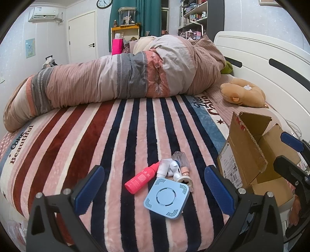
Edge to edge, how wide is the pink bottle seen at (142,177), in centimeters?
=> Something like 3.2 centimeters.
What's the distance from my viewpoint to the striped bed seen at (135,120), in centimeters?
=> 48.5 centimeters, roughly.
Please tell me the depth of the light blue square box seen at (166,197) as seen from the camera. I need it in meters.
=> Around 0.215 meters.
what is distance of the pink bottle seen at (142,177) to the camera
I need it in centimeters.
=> Its depth is about 26.1 centimeters.
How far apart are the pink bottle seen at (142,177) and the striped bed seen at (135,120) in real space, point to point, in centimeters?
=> I get 27.5 centimeters.
